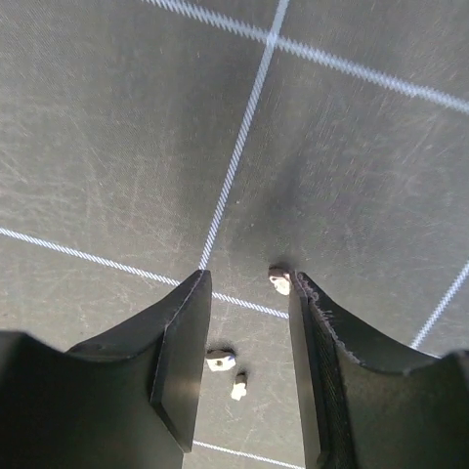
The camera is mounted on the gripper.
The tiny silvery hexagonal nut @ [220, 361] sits 6.3cm from the gripper's fingertips.
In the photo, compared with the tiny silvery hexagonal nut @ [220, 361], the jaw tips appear higher.
